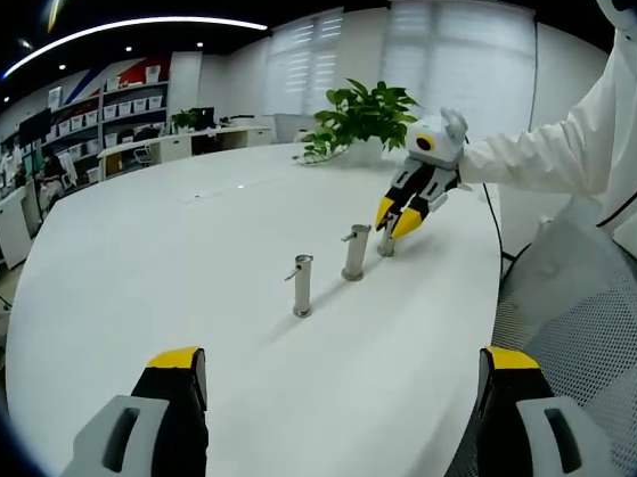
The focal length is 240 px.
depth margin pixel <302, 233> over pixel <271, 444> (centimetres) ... 26.5
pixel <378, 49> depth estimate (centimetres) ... 219.9
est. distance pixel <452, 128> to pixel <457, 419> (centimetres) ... 32.2
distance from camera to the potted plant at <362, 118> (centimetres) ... 80.8
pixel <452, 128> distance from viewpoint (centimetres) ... 25.2
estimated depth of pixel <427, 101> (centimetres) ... 207.4
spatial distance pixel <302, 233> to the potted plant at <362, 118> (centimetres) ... 64.1
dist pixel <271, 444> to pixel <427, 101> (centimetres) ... 279.1
